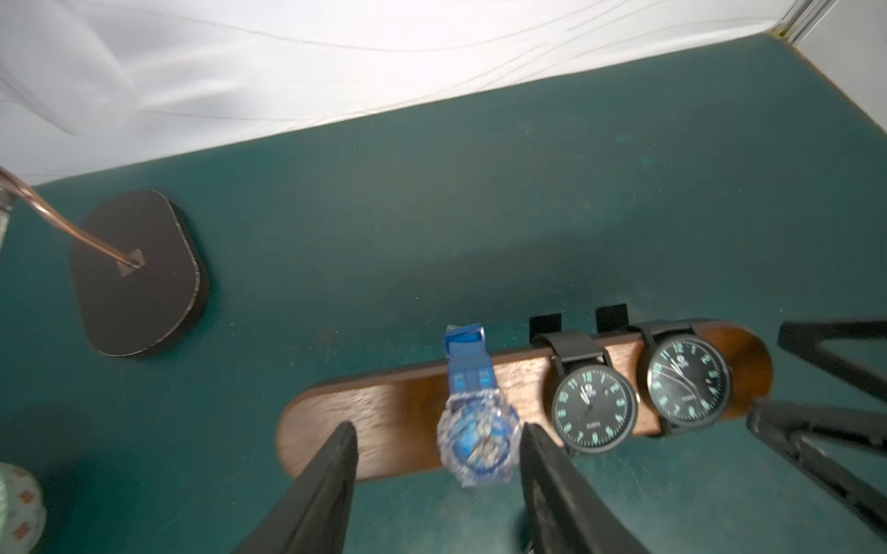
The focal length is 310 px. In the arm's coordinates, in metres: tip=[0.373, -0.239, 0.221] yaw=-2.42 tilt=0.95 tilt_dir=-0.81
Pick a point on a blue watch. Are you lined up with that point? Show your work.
Blue watch: at (480, 441)
Spot straight below the gripper: (443, 441)
Offset right in the image ≈ 0.016 m
Offset up in the image ≈ 0.000 m
Image right, in the arm's axes = (cos(yaw), sin(yaw)) = (cos(-2.42), sin(-2.42)) = (-0.751, -0.661)
Image up, in the arm's axes = (-sin(yaw), cos(yaw)) = (0.661, -0.751)
Move = offset right × image right + offset up × image up = 0.016 × (-0.751, -0.661) + 0.000 × (0.661, -0.751) = (-0.012, -0.011) m
Target = tip + move = (0.373, -0.239) + (-0.012, -0.011) = (0.361, -0.250) m
Distance to move = √((-0.012)² + (-0.011)²) = 0.016 m
Lined up (within 0.02 m)? 0.016 < 0.02, so yes
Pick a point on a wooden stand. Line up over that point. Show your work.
Wooden stand: at (384, 413)
Spot straight below the gripper: (443, 441)
Offset right in the image ≈ -0.029 m
Offset up in the image ≈ 0.011 m
Image right, in the arm's axes = (cos(yaw), sin(yaw)) = (cos(-2.42), sin(-2.42)) = (-0.751, -0.661)
Image up, in the arm's axes = (-sin(yaw), cos(yaw)) = (0.661, -0.751)
Move = offset right × image right + offset up × image up = -0.029 × (-0.751, -0.661) + 0.011 × (0.661, -0.751) = (0.029, 0.011) m
Target = tip + move = (0.373, -0.239) + (0.029, 0.011) = (0.402, -0.228) m
Distance to move = √(0.029² + 0.011²) = 0.031 m
Lined up already (within 0.02 m)? 0.031 ≥ 0.02, so no
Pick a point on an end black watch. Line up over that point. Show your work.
End black watch: at (689, 382)
Spot straight below the gripper: (443, 441)
Offset right in the image ≈ 0.115 m
Offset up in the image ≈ 0.023 m
Image right, in the arm's axes = (cos(yaw), sin(yaw)) = (cos(-2.42), sin(-2.42)) = (-0.751, -0.661)
Image up, in the arm's axes = (-sin(yaw), cos(yaw)) = (0.661, -0.751)
Move = offset right × image right + offset up × image up = 0.115 × (-0.751, -0.661) + 0.023 × (0.661, -0.751) = (-0.071, -0.093) m
Target = tip + move = (0.373, -0.239) + (-0.071, -0.093) = (0.302, -0.332) m
Distance to move = √((-0.071)² + (-0.093)²) = 0.117 m
Lined up already (within 0.02 m)? 0.117 ≥ 0.02, so no
